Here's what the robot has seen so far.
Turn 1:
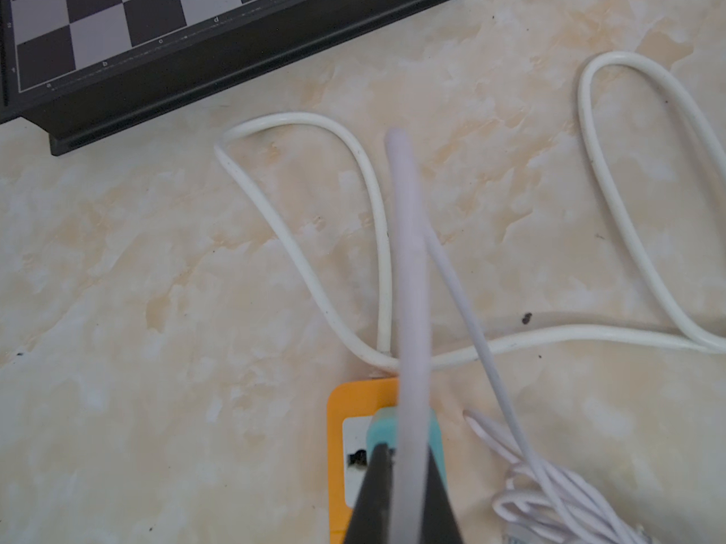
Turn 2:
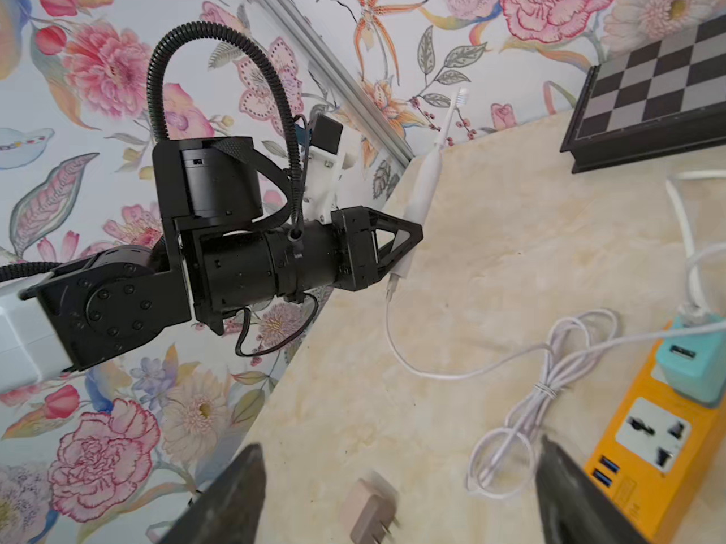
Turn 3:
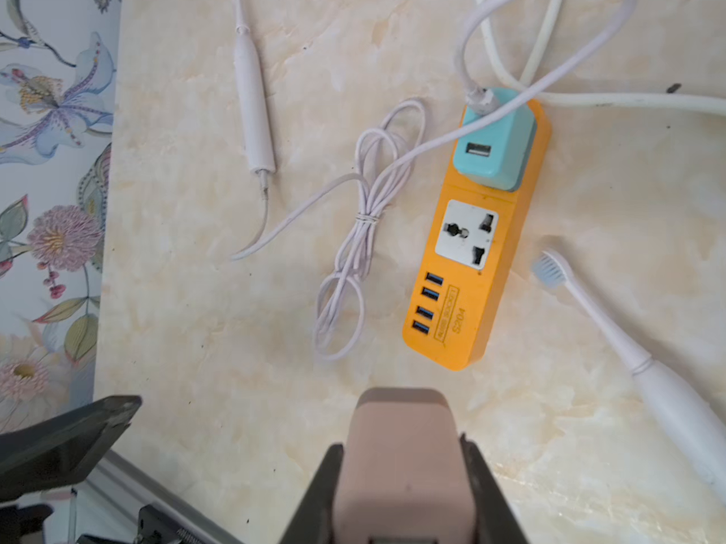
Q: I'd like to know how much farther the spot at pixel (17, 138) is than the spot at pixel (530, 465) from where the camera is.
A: 32.6 centimeters.
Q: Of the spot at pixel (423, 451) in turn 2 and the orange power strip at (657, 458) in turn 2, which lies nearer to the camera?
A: The orange power strip at (657, 458) in turn 2.
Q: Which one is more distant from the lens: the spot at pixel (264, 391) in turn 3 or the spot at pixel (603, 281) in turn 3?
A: The spot at pixel (264, 391) in turn 3.
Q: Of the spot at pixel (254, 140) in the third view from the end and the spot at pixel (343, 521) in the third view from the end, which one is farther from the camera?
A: The spot at pixel (254, 140) in the third view from the end.
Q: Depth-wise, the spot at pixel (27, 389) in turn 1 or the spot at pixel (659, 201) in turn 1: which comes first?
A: The spot at pixel (659, 201) in turn 1.
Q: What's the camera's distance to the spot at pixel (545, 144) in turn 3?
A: 21.9 centimeters.
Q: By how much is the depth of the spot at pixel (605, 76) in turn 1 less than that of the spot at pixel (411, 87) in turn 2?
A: 49.3 centimeters.
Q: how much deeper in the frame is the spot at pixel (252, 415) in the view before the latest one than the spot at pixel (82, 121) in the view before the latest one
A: 14.7 centimeters.
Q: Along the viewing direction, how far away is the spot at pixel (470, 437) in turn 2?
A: 36.6 centimeters.
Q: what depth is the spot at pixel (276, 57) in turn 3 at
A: 37.4 centimeters.
